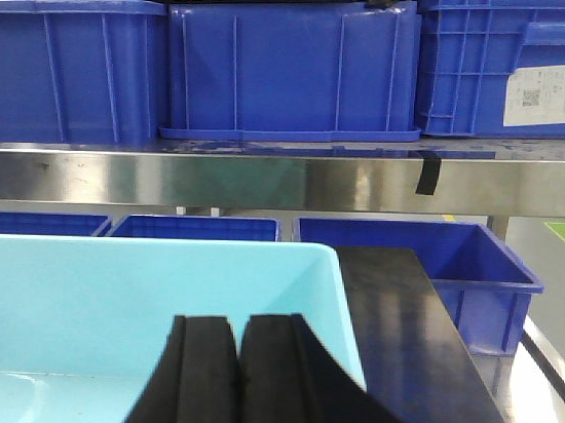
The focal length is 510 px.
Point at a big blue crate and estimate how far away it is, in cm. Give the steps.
Location: (262, 71)
Edge pixels: (171, 71), (415, 71)
Size in the image = 415 - 171 = 244 px
Actual size ≈ 32.4 cm
Distance = focal length × actual size / size in the image = 510 × 32.4 / 244 = 67.7 cm
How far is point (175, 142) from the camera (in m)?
0.64
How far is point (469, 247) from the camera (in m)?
1.22
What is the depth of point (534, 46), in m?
0.64
